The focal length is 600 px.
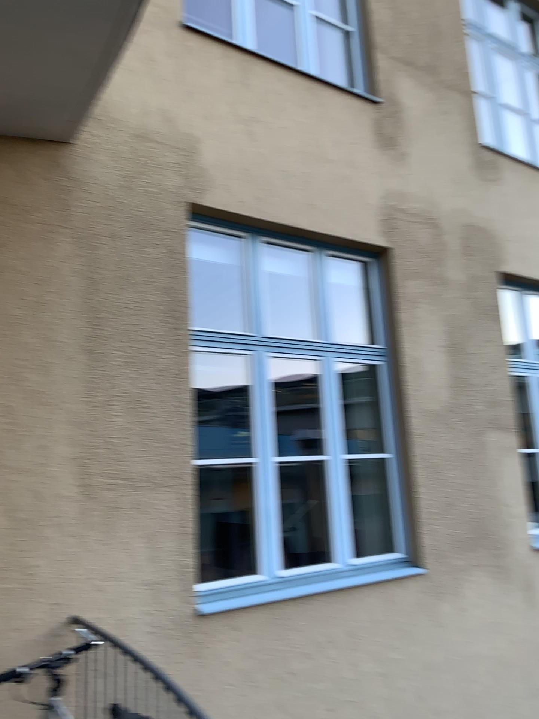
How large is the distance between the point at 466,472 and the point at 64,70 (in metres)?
3.91

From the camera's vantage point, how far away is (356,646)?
12.6 feet

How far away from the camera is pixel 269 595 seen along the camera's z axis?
364 cm

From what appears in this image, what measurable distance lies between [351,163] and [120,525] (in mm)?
3210

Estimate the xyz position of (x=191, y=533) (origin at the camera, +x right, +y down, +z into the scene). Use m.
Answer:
(-0.44, 1.04, 3.41)

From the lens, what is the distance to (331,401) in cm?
434

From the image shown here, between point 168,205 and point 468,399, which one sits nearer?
point 168,205

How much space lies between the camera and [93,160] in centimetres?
354

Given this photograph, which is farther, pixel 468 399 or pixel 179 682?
pixel 468 399

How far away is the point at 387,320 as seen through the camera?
4.75 m

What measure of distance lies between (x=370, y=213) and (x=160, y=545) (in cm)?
296

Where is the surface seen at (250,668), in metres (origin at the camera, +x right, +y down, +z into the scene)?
(-0.11, 1.82, 3.43)

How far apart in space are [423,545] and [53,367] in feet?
9.53

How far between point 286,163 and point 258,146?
247 mm

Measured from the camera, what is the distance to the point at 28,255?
3225 millimetres

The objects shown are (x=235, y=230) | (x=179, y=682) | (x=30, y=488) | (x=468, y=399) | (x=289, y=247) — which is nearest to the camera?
(x=30, y=488)

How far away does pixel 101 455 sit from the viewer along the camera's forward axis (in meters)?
3.23

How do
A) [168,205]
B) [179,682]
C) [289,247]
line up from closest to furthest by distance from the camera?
[179,682], [168,205], [289,247]

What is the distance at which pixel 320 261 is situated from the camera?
179 inches

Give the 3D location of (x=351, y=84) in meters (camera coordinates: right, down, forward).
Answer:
(0.67, -2.18, 4.86)

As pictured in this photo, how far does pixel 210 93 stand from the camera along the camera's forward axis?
13.5ft

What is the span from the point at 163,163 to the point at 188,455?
6.04 feet

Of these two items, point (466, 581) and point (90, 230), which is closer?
point (90, 230)
